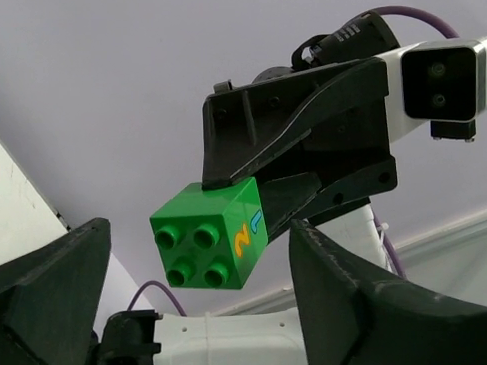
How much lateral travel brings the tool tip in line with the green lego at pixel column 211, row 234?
0.2 inches right

